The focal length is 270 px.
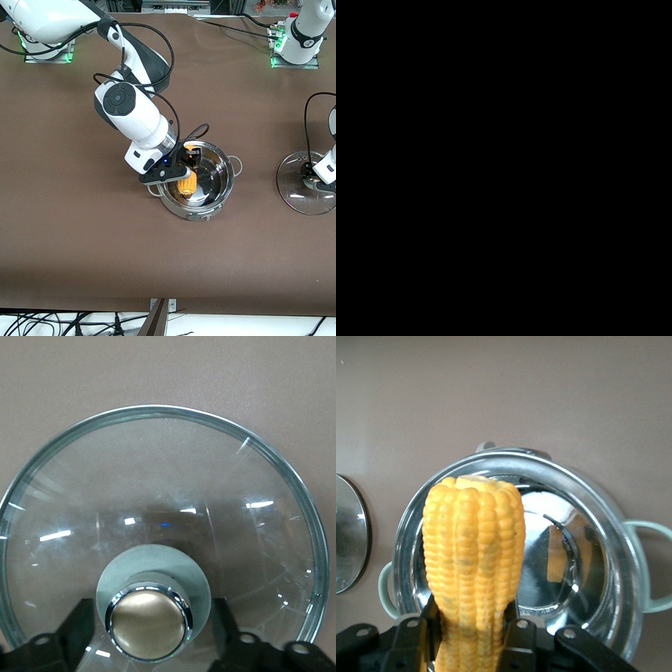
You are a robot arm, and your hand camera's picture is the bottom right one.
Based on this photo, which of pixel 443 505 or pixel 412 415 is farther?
pixel 412 415

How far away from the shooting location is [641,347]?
1.045ft

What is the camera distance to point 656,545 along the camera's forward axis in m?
0.312

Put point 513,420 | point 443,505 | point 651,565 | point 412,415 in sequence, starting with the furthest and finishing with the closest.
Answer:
1. point 412,415
2. point 513,420
3. point 651,565
4. point 443,505

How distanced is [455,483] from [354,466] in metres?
0.444

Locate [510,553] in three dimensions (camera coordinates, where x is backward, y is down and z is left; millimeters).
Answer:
(-121, 22, -3)

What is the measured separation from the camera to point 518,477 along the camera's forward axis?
0.823ft

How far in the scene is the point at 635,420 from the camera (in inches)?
12.60

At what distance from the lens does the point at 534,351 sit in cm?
36.5

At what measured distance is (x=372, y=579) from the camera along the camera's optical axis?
0.471m

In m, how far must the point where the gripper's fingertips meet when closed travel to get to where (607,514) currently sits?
0.116

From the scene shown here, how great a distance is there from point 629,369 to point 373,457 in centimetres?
41.3

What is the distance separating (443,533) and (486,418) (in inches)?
11.99

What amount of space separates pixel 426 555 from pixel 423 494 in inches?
6.08

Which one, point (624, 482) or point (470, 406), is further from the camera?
point (470, 406)

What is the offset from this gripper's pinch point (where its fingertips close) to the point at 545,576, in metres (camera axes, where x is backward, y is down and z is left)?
(-0.179, 0.031, -0.069)

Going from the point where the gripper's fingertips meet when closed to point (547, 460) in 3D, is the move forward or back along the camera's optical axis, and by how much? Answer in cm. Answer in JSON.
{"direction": "forward", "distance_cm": 6.1}

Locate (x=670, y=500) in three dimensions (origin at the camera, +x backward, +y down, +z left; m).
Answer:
(-0.308, -0.003, -0.186)

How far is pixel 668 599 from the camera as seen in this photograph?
0.201 metres

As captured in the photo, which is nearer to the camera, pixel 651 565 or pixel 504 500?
pixel 504 500

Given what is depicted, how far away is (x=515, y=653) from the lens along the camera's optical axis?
92 mm

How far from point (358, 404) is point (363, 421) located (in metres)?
0.036

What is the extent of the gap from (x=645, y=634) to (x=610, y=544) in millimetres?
184

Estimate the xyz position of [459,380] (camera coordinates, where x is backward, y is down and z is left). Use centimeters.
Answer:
(-40.6, -18.7, 6.7)

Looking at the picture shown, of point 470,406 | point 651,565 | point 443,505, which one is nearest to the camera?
point 443,505

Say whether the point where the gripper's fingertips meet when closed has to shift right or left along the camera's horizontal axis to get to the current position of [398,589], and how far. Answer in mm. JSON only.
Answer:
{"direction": "left", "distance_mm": 95}

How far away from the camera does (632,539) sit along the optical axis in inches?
7.88
